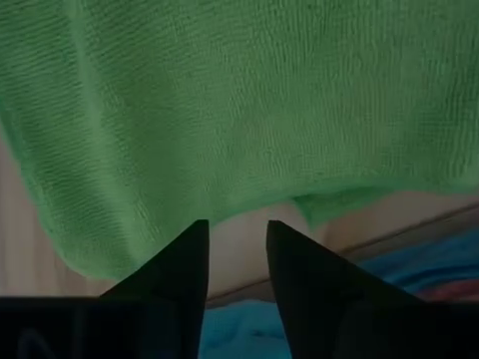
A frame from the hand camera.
In the eye-in-hand camera, how far vertically is the green towel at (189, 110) from the gripper's approach line?
(1) up 39 millimetres (2) down 39 millimetres
1
For alignment with the green towel, what lateral step should the arm take?
(1) left 20 millimetres (2) right 20 millimetres
1
what depth is the green towel at
(1) 186 millimetres (2) 128 millimetres
2
